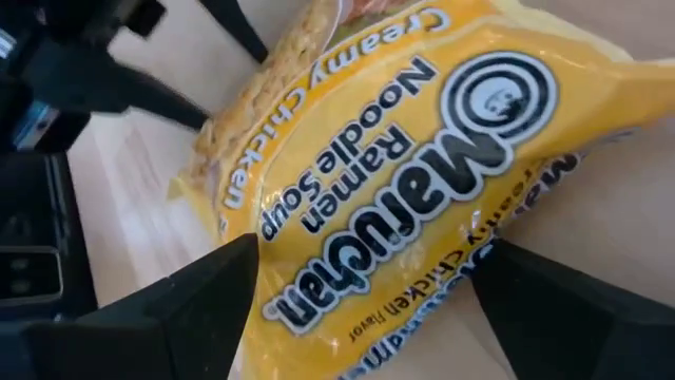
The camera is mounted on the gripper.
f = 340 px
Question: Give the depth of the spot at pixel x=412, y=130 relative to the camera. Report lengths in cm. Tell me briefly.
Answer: Around 8.4 centimetres.

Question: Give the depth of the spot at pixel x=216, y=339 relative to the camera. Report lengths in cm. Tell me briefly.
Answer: Around 7.6 centimetres.

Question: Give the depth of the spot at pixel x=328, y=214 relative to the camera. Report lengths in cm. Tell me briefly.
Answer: Around 9.3 centimetres.

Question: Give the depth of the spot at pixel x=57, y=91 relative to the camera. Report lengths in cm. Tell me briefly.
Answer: Around 13.6 centimetres.

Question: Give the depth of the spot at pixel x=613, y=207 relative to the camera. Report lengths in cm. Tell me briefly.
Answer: Around 8.7 centimetres.

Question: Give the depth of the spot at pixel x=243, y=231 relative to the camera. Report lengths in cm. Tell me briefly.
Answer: Around 11.0 centimetres.

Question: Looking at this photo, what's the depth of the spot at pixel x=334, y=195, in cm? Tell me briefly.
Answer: I'd say 9.3 centimetres.

